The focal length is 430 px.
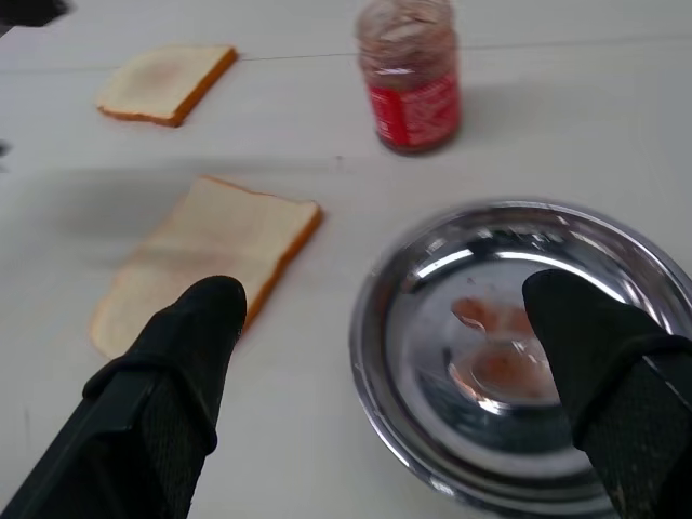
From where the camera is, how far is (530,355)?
7.51 inches

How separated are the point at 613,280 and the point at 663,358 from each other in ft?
0.479

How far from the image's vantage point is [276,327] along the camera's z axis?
0.240 m

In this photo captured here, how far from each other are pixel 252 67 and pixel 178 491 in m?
0.407

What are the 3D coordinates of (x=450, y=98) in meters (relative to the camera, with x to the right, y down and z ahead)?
(0.067, -0.099, 0.261)

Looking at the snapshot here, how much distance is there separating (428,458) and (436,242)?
0.354 feet

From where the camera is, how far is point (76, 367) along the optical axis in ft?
0.856

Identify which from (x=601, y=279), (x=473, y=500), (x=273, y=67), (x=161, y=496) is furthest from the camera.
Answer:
(x=273, y=67)

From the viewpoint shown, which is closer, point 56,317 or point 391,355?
point 391,355

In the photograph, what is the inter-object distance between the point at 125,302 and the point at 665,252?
29.5 centimetres

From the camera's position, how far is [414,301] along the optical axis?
0.220 m

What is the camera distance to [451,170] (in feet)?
0.879

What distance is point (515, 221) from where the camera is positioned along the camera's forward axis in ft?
0.722

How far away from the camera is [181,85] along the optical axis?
39.9 centimetres

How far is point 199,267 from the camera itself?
273 mm

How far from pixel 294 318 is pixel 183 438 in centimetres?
17.2

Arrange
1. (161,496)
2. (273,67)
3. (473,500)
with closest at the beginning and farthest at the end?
(161,496) < (473,500) < (273,67)

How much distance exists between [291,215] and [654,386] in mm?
233

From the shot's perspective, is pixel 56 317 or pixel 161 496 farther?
pixel 56 317

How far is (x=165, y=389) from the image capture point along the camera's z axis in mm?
65

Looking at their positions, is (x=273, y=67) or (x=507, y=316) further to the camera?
(x=273, y=67)

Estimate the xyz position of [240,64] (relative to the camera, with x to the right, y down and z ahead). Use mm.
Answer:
(-98, -192, 416)

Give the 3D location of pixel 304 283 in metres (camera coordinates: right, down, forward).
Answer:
(-0.021, 0.013, 0.251)
